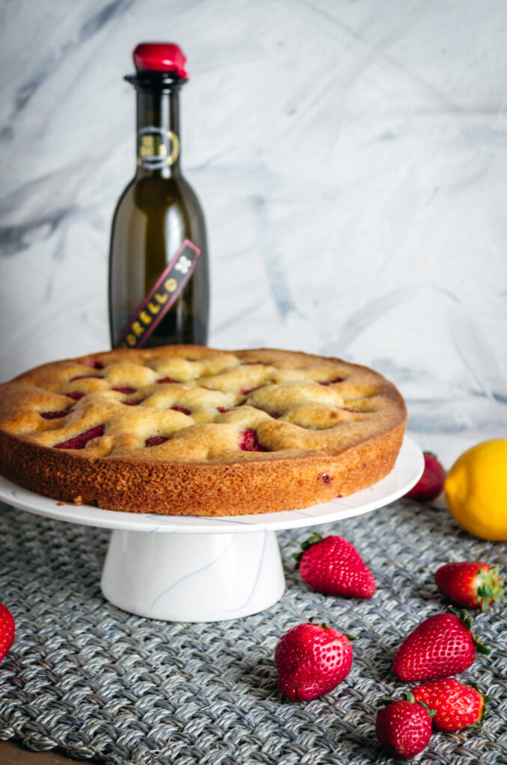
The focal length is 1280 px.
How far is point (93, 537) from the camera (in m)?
0.797
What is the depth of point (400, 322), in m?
1.090
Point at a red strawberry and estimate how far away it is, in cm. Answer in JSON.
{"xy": [438, 648], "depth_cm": 65.5}
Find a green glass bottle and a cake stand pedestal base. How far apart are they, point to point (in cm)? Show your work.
Green glass bottle: at (159, 222), depth ≈ 88.6 cm
Cake stand pedestal base: at (193, 574), depth ≈ 70.9 cm
Difference in the image plane ≈ 21.9 cm
Depth difference = 88.6 - 70.9 = 17.7 cm
Straight-line distance = √(difference in the image plane² + depth difference²) = √(21.9² + 17.7²) = 28.2 cm
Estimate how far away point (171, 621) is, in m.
0.709
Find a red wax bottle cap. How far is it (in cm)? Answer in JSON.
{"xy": [160, 58], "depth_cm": 83.1}
